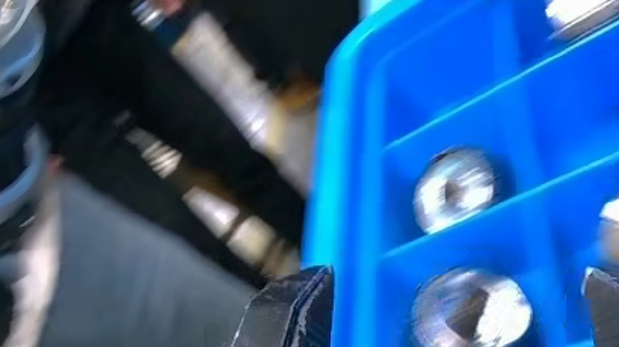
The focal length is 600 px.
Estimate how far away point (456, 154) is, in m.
0.192
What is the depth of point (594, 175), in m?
0.153
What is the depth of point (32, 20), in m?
0.145
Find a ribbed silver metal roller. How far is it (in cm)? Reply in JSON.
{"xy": [473, 313], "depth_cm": 16.8}
